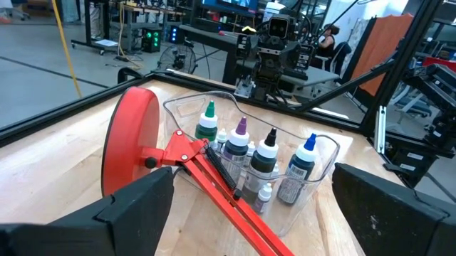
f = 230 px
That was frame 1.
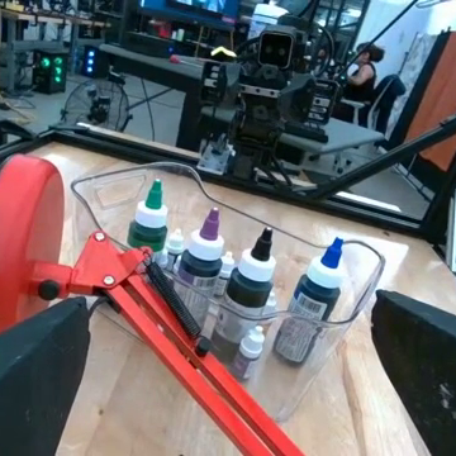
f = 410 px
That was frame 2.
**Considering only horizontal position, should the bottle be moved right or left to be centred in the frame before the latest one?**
left

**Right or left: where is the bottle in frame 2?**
right

